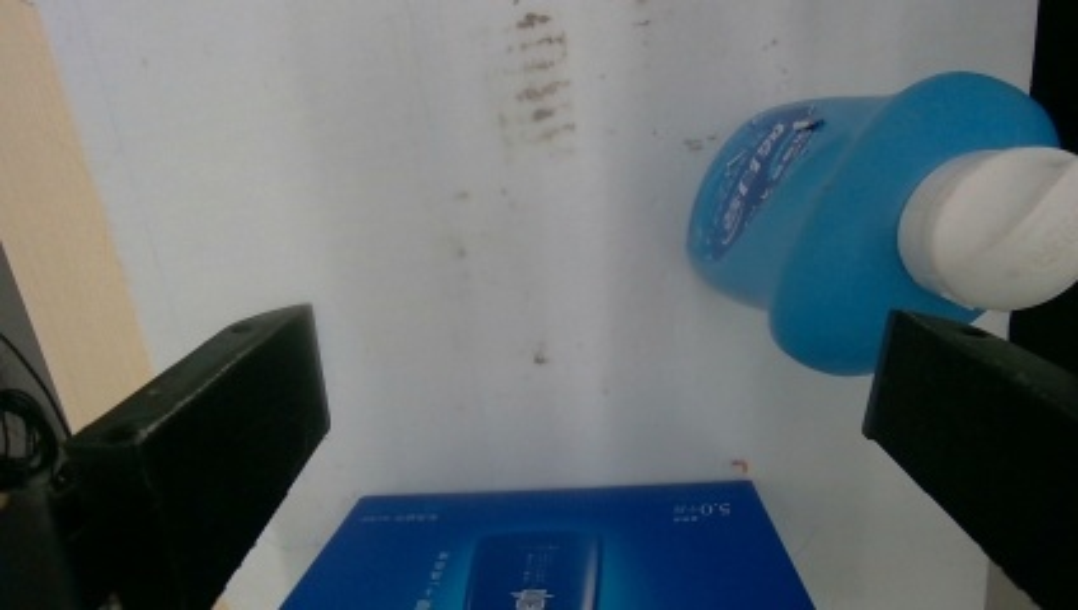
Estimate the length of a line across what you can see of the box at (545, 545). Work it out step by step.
Real size ≈ 24.2 cm
Opposite edges: (329, 545), (781, 545)
Apparent size = 781 - 329 = 452 px
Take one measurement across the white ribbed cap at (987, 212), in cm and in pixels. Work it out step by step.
Real size ≈ 3.2 cm
Opposite edges: (987, 151), (987, 308)
Apparent size = 308 - 151 = 157 px
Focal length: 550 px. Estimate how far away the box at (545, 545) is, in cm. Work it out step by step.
Depth = focal length * real size / apparent size = 550 * 24.2 / 452 = 29.4 cm
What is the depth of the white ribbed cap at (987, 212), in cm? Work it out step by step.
Depth = focal length * real size / apparent size = 550 * 3.2 / 157 = 11.2 cm
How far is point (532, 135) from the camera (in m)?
0.29
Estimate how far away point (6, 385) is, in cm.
98.4
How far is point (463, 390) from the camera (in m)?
0.33
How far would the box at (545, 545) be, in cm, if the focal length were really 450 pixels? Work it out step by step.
Depth = focal length * real size / apparent size = 450 * 24.2 / 452 = 24.1 cm
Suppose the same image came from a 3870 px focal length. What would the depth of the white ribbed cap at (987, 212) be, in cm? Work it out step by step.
Depth = focal length * real size / apparent size = 3870 * 3.2 / 157 = 78.9 cm
